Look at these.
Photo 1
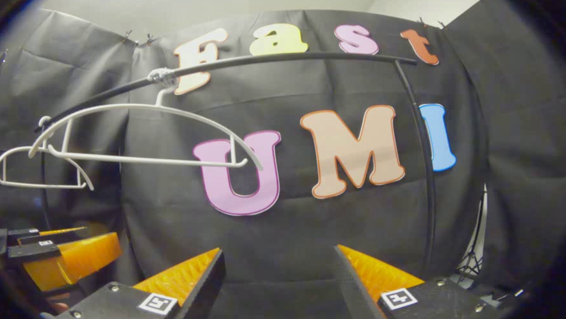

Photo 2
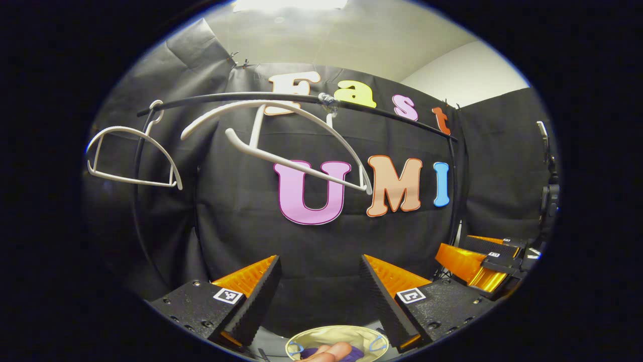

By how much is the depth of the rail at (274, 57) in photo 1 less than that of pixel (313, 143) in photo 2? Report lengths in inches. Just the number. 12.2
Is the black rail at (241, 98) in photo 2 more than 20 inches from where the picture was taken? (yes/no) No
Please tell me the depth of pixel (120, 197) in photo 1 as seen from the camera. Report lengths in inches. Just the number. 22.4
